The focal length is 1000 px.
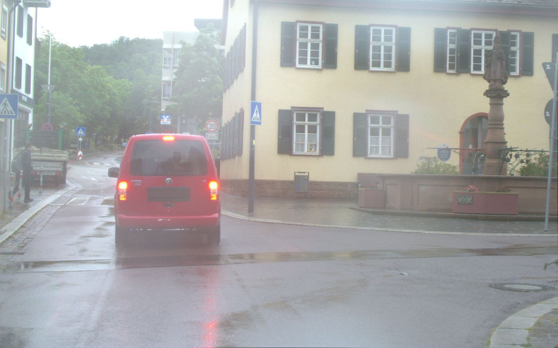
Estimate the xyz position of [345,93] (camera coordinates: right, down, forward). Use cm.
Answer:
(242, -270, 3505)

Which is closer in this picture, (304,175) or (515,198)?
(515,198)

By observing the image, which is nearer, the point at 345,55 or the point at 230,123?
the point at 345,55

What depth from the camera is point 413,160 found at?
1387 inches

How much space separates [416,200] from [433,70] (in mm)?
11180

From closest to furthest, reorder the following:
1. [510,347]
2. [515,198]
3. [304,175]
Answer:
1. [510,347]
2. [515,198]
3. [304,175]

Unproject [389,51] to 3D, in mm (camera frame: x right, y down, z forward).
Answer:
(3957, -4193, 35244)

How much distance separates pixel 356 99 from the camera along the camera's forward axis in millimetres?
35086

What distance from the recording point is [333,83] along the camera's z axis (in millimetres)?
34991

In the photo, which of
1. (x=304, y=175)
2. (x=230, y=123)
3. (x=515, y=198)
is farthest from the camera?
(x=230, y=123)

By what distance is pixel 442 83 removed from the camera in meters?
35.4

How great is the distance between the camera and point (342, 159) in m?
35.0

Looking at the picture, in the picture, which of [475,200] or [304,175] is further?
[304,175]

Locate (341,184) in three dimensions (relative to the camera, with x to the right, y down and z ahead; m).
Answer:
(2.27, 0.50, 34.86)

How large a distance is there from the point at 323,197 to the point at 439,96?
18.2 ft

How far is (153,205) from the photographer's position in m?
15.6

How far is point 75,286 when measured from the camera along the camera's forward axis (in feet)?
37.2

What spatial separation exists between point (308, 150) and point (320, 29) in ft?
14.0

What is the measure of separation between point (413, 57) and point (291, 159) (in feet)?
18.5

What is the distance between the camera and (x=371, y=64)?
115 feet

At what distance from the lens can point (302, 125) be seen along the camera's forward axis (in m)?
34.8

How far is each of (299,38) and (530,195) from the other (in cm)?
1307

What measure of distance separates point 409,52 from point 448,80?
1.74 meters
